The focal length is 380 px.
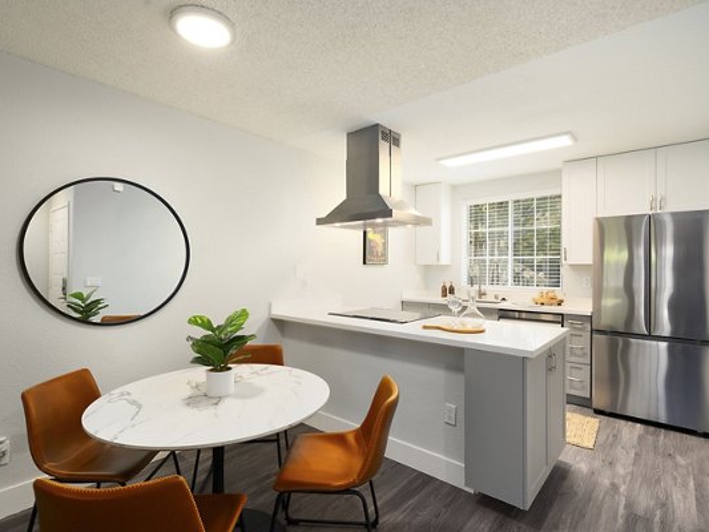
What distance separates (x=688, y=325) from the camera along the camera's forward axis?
3.12 metres

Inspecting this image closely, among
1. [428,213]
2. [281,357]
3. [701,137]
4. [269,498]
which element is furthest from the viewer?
[428,213]

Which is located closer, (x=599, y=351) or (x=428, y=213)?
(x=599, y=351)

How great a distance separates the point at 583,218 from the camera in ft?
13.1

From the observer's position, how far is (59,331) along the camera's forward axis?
7.36 feet

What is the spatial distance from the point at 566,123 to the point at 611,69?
805 millimetres

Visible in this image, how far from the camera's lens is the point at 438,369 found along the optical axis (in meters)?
2.41

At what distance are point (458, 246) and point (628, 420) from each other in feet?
9.00

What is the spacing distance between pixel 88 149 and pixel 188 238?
0.82 m

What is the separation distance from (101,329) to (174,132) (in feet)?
4.83

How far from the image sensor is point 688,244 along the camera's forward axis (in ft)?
10.2

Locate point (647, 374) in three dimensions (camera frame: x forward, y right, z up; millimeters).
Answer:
(3291, 2528, -937)

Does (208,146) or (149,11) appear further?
(208,146)

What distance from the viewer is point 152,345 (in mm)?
2634

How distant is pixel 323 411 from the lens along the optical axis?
314 cm

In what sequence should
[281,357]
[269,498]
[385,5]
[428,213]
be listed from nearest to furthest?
[385,5]
[269,498]
[281,357]
[428,213]

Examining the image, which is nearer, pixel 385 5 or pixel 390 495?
pixel 385 5

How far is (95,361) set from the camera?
237 centimetres

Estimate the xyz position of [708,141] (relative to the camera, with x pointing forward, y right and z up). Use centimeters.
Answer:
(331, 307, 108)

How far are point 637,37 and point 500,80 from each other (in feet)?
2.22

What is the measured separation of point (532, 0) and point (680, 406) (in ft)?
11.0

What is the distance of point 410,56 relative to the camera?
6.83ft

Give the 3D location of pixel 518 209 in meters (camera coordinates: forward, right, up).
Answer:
(4.92, 2.12, 0.73)
